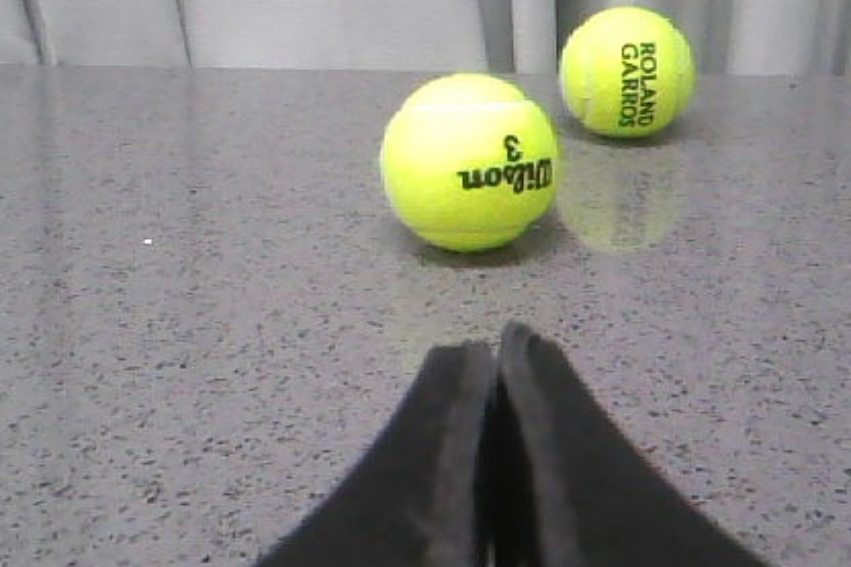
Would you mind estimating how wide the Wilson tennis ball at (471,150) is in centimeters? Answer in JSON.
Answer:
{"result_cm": 6.5}
